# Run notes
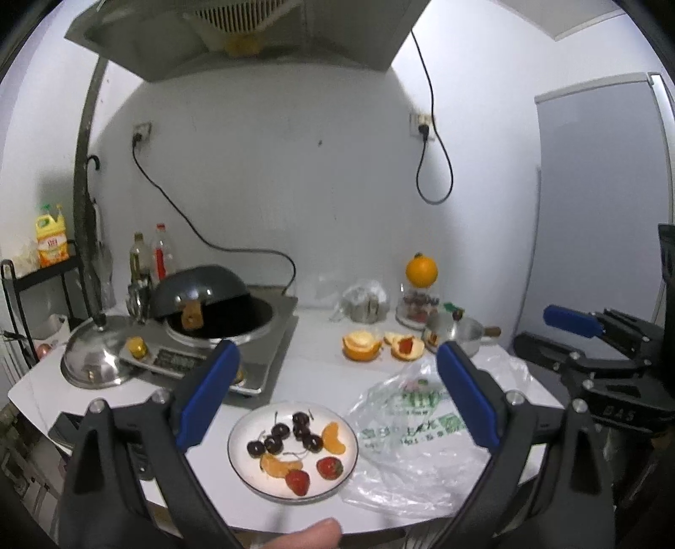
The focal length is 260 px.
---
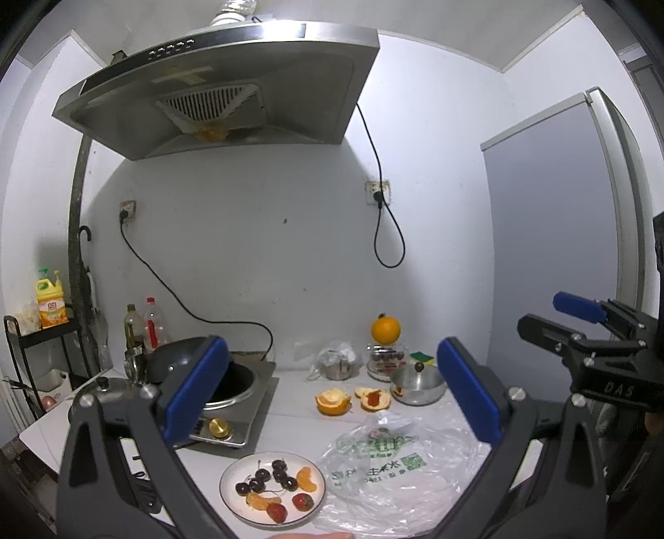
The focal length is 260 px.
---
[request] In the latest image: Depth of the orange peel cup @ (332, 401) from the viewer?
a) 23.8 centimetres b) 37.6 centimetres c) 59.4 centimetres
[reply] c
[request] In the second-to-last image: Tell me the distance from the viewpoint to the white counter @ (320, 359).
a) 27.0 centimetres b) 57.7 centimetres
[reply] b
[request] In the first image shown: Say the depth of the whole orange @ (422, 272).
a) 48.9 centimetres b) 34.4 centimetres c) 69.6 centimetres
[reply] c
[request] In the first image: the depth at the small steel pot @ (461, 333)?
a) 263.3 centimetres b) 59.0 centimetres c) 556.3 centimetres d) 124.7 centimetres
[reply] b
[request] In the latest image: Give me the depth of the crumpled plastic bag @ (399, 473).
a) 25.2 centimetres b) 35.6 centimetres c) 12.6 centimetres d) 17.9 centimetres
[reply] b
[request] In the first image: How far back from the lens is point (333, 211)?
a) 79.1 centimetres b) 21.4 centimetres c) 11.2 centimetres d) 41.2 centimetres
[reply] a
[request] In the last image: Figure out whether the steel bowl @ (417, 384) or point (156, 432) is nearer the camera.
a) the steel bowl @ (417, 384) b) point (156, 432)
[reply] b
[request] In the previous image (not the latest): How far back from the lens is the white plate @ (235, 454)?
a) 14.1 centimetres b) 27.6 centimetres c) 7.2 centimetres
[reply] b
